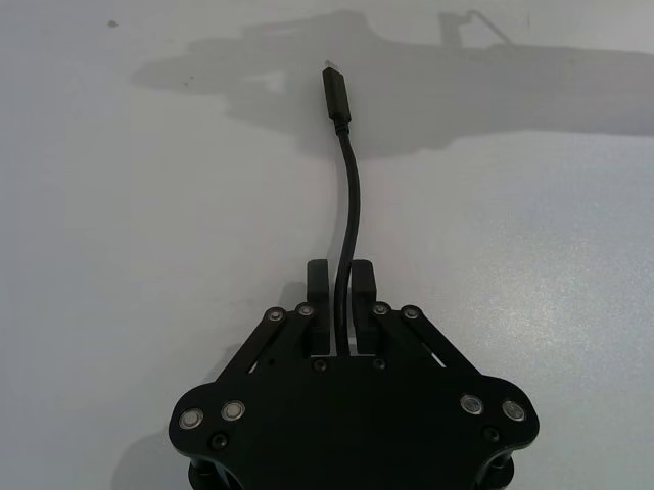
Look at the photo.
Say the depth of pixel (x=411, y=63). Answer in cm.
About 24 centimeters.
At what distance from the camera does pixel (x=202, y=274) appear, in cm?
19 centimeters or so.
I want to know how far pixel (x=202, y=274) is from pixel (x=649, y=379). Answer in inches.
Around 8 inches, point to point.
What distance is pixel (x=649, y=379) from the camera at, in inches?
Looks like 7 inches.
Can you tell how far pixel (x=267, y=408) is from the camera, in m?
It's about 0.11 meters away.
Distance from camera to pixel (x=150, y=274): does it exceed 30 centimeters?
no
